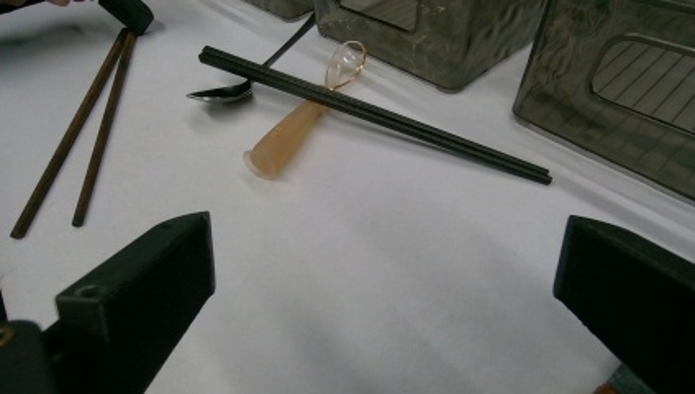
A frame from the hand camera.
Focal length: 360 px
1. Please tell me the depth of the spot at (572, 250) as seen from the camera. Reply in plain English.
The camera sees the spot at (572, 250) at a depth of 8.3 centimetres.
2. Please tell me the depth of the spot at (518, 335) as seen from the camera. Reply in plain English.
The camera sees the spot at (518, 335) at a depth of 13.5 centimetres.
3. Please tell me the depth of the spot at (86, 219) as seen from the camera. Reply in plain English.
The camera sees the spot at (86, 219) at a depth of 19.6 centimetres.
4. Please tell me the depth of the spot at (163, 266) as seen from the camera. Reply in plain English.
The camera sees the spot at (163, 266) at a depth of 6.9 centimetres.
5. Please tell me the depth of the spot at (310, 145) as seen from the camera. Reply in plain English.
The camera sees the spot at (310, 145) at a depth of 21.7 centimetres.
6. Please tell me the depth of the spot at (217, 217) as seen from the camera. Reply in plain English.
The camera sees the spot at (217, 217) at a depth of 18.7 centimetres.
